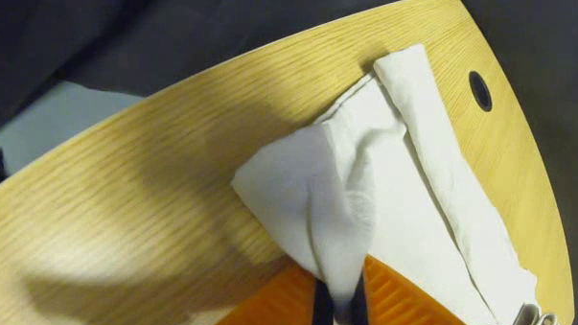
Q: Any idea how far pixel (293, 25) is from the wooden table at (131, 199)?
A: Approximately 39.0 centimeters.
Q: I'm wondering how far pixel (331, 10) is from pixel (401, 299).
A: Approximately 44.3 centimeters.
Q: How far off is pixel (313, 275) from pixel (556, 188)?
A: Approximately 50.8 centimeters.
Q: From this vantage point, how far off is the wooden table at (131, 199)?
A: Approximately 14.3 centimeters.
